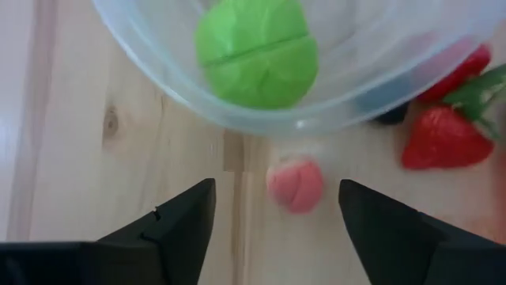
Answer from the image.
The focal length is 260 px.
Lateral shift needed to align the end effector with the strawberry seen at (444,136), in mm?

68 mm to the right

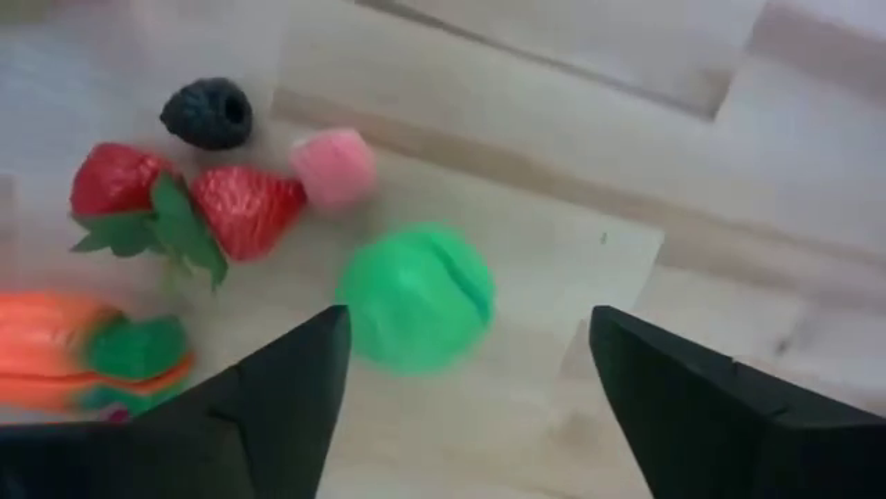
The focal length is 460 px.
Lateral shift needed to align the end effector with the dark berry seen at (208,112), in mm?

84 mm to the left

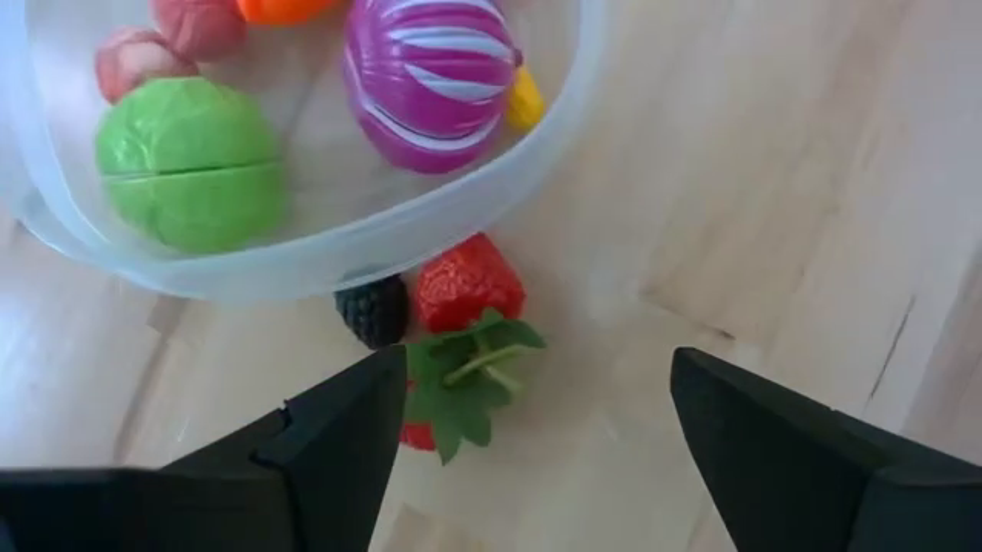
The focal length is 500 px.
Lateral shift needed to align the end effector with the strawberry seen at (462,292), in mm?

19 mm to the left

